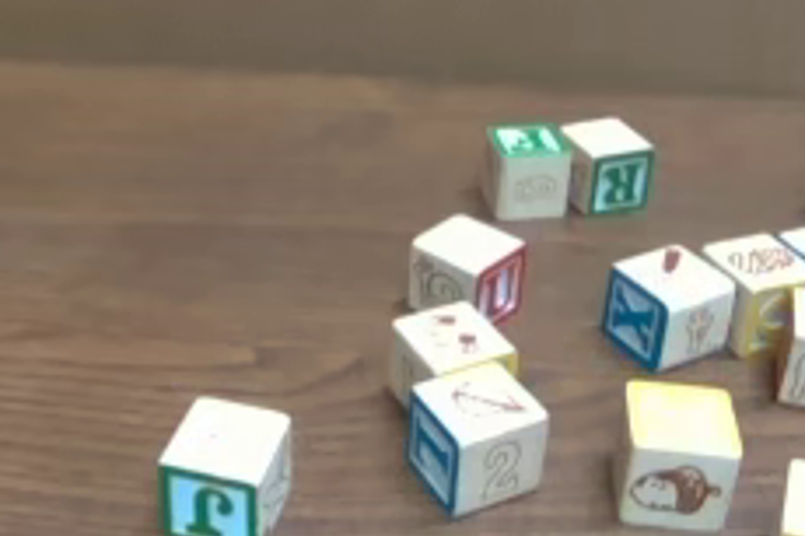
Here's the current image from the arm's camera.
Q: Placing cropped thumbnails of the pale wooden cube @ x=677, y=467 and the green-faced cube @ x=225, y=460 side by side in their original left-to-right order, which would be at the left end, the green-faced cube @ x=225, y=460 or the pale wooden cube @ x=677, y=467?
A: the green-faced cube
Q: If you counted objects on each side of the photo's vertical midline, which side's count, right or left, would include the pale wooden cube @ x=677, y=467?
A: right
